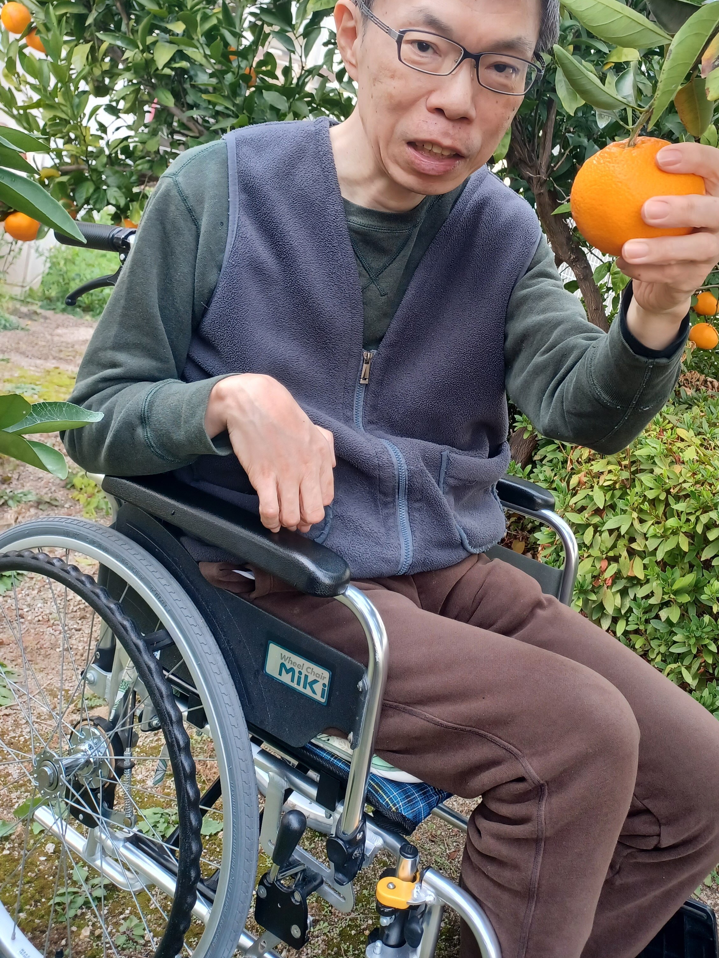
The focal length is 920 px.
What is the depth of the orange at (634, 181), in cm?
53.5
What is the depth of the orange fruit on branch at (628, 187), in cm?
53.5
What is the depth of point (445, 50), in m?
0.787
